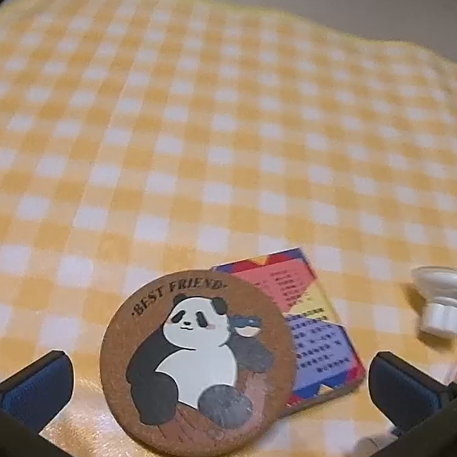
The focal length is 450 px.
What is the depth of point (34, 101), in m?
0.33
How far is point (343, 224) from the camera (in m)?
0.31
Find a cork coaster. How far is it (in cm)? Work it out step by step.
Pixel: (196, 364)
Opposite edges: (101, 383), (292, 345)
Size in pixels = sqrt((292 - 101)^2 + (383 - 345)^2) = 195 px
True size ≈ 9.5 cm
Distance from the camera = focal length * true size / size in pixels = 450 * 9.5 / 195 = 21.9 cm
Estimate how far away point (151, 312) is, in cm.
22.6
